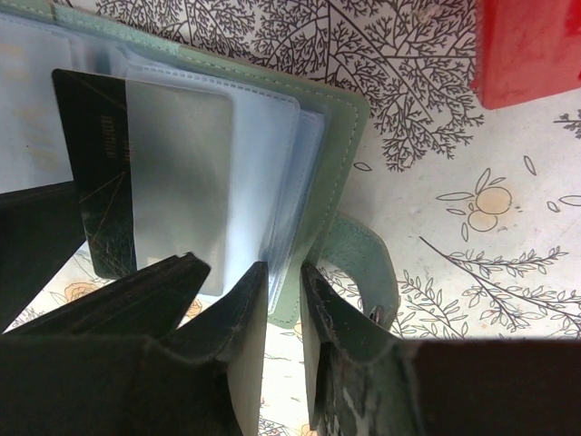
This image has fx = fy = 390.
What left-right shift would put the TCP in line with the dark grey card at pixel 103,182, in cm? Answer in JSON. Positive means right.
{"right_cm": -6.4}
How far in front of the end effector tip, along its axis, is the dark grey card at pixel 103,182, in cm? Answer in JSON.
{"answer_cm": 1.7}
